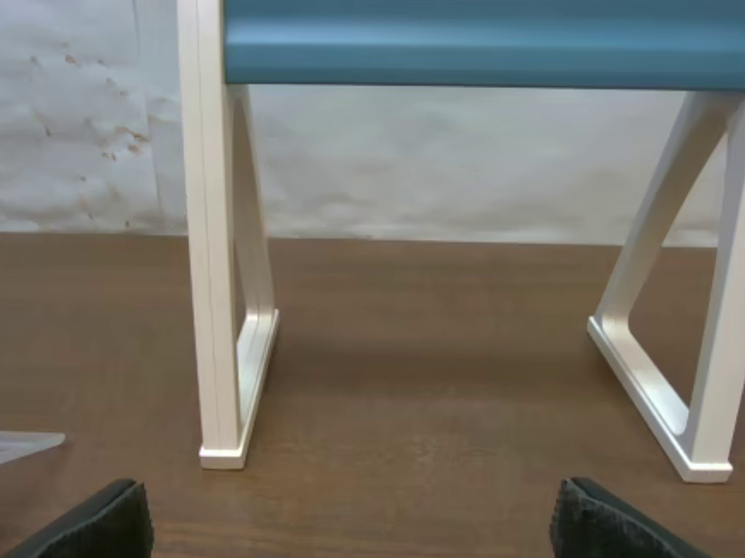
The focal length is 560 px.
fingertip-to-stand at (493, 42) distance	24.1 cm
